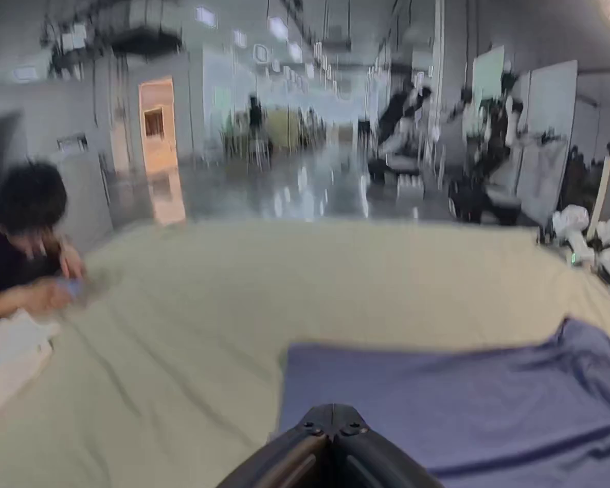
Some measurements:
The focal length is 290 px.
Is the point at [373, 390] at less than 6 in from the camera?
no

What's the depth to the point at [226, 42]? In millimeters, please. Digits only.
5722

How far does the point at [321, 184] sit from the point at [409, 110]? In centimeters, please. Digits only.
157.7

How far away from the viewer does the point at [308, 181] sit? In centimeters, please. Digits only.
412.4

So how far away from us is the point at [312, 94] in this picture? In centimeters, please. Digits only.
618.4

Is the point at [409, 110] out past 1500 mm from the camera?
yes

